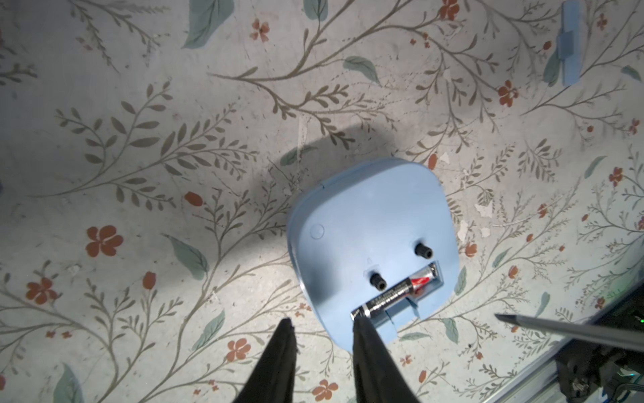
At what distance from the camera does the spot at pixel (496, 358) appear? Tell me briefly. Around 8.3 inches.
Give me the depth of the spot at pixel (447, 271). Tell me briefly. Maybe 5.0 inches.
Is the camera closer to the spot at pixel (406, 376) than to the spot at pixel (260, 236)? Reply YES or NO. NO
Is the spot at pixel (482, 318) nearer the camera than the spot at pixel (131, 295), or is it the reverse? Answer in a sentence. Pretty sure it's the spot at pixel (131, 295).
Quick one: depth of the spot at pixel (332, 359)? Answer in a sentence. It's about 6.4 inches away.
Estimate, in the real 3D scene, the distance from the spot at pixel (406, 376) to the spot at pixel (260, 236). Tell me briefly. Best guess: 6.4 inches.
